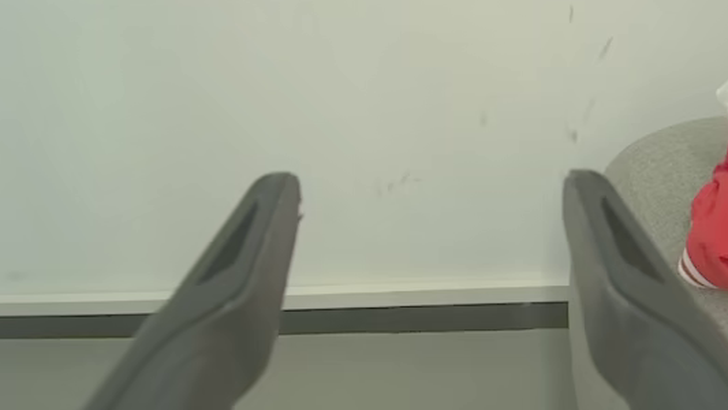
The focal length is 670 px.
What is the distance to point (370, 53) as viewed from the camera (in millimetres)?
657

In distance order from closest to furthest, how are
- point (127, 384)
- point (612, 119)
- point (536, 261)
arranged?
point (127, 384) → point (612, 119) → point (536, 261)

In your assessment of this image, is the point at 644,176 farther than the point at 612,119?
No

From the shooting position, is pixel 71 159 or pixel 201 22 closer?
pixel 201 22

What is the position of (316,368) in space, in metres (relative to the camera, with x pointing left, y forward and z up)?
(0.055, 0.810, -0.194)

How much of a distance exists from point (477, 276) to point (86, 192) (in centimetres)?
46.0

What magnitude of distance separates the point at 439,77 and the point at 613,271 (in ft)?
1.927

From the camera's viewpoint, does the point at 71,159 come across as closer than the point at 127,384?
No

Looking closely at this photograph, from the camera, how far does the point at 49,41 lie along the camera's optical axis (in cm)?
71.7

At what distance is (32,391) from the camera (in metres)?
0.857

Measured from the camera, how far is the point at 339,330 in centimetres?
83.8

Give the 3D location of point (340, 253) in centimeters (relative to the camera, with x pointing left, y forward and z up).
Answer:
(2.6, 78.5, -5.6)

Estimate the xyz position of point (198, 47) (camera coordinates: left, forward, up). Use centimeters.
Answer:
(16.5, 68.8, 16.0)

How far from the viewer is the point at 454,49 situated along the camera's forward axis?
25.08 inches

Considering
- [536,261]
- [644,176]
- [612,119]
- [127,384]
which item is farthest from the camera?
[536,261]

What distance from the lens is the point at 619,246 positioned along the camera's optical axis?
0.091 metres

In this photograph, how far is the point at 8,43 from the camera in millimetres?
727

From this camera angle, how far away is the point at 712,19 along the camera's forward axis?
0.573 meters

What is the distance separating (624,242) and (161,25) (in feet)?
2.179

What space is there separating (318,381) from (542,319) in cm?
27.2

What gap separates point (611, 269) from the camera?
0.280 feet

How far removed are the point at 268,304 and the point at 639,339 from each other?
0.167 feet

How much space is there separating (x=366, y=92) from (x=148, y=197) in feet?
0.960
